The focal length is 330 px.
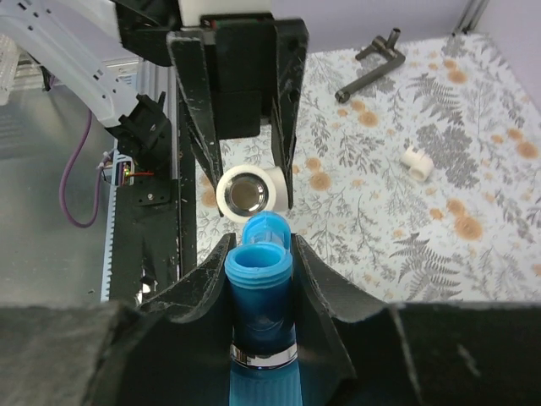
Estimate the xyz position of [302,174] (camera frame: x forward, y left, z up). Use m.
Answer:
(0.626, -0.062, 0.056)

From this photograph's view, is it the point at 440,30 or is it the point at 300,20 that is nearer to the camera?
the point at 300,20

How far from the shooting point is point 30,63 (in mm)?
792

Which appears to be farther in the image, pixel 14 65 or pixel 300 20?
pixel 14 65

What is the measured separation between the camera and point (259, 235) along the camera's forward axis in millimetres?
153

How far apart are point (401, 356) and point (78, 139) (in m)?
0.784

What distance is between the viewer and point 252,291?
10.3 cm

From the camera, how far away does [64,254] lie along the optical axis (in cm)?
56.9

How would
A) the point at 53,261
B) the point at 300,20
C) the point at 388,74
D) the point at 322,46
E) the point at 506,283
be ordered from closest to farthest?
the point at 300,20 < the point at 506,283 < the point at 53,261 < the point at 388,74 < the point at 322,46

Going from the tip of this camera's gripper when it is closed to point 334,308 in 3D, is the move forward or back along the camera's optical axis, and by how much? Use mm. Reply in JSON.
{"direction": "back", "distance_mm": 78}

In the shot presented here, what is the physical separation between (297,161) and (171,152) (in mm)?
247

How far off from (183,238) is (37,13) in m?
0.367

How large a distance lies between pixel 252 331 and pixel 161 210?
1.713 ft

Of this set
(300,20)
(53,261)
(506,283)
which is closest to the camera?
(300,20)

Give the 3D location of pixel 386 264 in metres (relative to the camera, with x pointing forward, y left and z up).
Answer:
(0.541, -0.193, -0.098)

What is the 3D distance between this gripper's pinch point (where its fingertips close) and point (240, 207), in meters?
0.065

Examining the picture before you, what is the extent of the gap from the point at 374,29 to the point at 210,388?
914 mm

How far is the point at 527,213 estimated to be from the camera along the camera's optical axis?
0.570 meters

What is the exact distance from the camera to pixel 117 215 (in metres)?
0.597

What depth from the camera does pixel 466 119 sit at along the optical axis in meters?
0.667

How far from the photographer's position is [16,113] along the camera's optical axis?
726 mm

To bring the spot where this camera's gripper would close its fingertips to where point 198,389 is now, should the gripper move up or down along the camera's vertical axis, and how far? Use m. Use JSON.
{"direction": "down", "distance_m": 0.020}

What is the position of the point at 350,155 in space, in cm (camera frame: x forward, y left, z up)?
(64.0, -15.7, 9.5)

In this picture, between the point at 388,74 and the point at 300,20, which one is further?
the point at 388,74

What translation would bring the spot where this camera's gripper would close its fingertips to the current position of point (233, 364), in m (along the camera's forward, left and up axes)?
(-0.028, 0.011, -0.042)

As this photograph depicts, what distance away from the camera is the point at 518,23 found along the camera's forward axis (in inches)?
27.38

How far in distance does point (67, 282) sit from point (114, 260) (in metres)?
0.082
